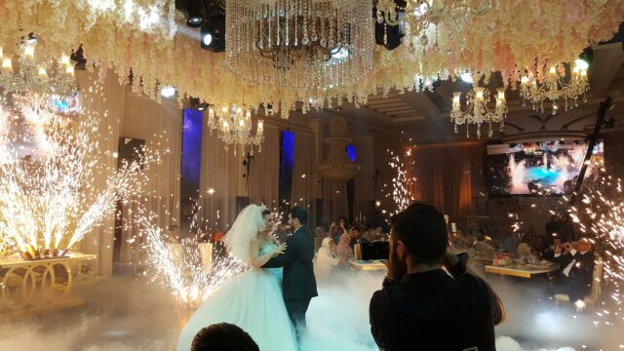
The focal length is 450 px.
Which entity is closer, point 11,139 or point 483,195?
point 11,139

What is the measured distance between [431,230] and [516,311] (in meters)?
5.83

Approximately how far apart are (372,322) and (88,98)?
28.0 feet

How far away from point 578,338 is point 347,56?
4099 millimetres

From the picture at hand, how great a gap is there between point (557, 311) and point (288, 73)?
16.1ft

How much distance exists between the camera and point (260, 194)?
40.8 ft

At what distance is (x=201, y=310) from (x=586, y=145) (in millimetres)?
13025

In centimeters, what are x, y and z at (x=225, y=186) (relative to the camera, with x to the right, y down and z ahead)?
(-219, 28, 1138)

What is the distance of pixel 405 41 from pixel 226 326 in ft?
16.4

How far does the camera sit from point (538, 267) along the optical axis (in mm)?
6555

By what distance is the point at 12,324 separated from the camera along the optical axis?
5535 millimetres

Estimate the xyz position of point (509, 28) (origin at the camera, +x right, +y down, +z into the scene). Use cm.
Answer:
(214, -159, 486)

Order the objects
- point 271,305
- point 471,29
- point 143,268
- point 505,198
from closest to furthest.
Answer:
1. point 271,305
2. point 471,29
3. point 143,268
4. point 505,198

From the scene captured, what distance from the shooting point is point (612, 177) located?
1252 centimetres

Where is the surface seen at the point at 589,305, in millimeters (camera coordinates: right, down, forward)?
(3440, 1614, 5566)

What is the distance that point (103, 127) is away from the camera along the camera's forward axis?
8742 millimetres

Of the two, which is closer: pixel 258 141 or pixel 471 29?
pixel 471 29

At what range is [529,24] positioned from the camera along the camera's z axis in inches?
186

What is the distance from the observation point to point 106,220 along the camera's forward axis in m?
8.73

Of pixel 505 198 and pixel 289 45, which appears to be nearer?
pixel 289 45

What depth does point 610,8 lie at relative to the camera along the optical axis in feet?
14.4

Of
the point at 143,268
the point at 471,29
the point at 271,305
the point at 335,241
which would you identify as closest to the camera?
the point at 271,305

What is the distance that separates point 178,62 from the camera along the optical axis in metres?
5.94
